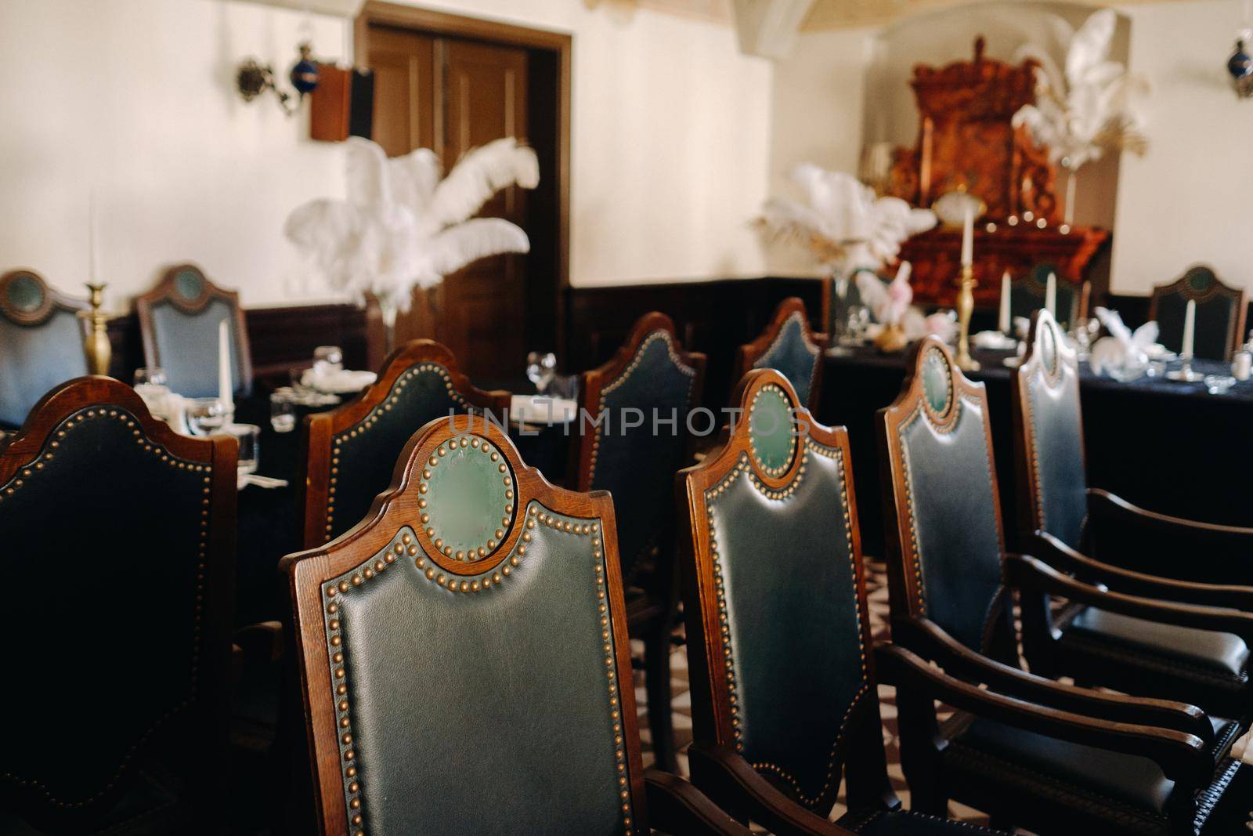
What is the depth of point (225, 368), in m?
2.828
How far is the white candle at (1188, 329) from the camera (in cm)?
406.2
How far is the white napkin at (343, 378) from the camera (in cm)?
381.2
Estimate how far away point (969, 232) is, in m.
3.750
